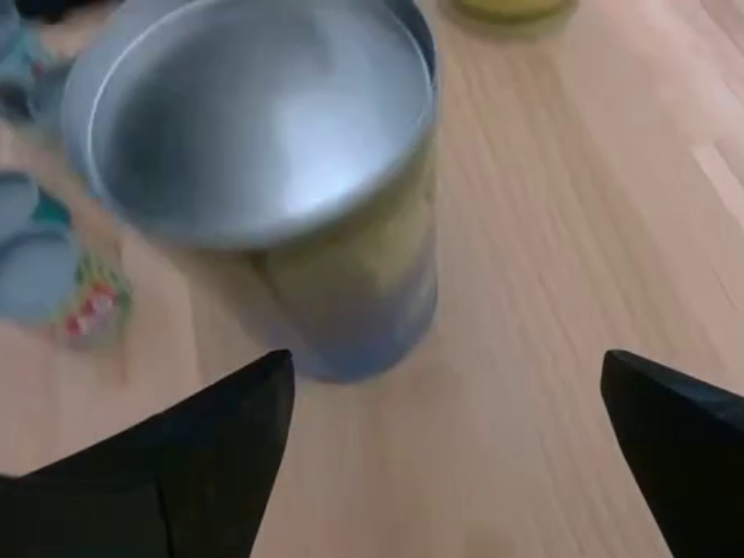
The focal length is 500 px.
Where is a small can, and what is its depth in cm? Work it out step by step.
Location: (48, 287)
Opposite edges: (36, 331), (75, 236)
Span in the image = √((75 - 36)² + (331 - 236)²) = 103 px
Real span ≈ 6.0 cm
Distance = focal length × real span / span in the image = 500 × 6.0 / 103 = 29.1 cm
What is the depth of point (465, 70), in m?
0.215
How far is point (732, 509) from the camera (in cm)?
7.2
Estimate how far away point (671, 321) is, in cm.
16.5
